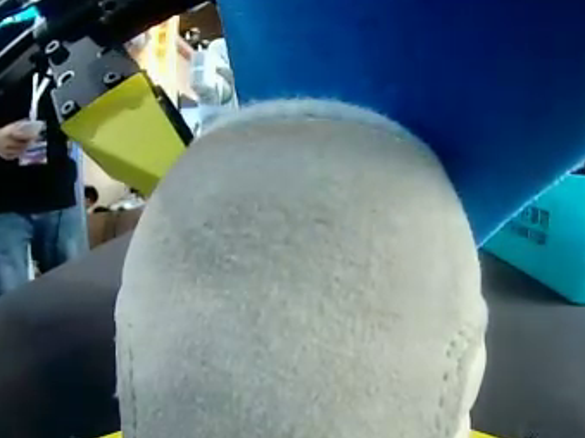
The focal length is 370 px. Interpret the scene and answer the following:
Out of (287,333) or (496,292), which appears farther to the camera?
(496,292)

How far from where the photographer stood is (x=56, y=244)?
0.939 m

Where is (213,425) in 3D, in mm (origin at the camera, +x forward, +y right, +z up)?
(46, -12, -30)

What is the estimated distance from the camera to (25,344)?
213 mm

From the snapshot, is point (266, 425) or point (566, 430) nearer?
point (266, 425)

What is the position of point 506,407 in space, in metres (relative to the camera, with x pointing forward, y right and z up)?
(0.154, 0.119, -0.098)

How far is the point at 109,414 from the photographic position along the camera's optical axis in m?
0.148

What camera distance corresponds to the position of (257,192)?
0.058 metres

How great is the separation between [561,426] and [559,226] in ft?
0.965

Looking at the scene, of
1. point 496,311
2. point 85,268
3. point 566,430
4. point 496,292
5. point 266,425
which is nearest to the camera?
point 266,425

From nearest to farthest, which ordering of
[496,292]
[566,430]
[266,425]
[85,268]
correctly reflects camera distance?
1. [266,425]
2. [566,430]
3. [496,292]
4. [85,268]

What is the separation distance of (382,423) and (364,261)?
0.081 ft

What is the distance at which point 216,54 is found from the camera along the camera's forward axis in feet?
4.409

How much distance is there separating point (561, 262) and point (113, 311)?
1.562ft

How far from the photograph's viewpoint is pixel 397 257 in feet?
0.179

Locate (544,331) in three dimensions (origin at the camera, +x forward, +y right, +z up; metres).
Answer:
(0.246, 0.217, -0.086)

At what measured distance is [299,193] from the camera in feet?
0.188

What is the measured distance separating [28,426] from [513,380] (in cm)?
28.4

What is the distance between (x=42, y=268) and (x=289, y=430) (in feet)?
3.849

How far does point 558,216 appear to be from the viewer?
350 millimetres

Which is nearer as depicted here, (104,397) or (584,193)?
(104,397)

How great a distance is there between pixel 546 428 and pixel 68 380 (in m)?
0.277

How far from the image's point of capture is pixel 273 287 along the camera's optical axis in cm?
5.3
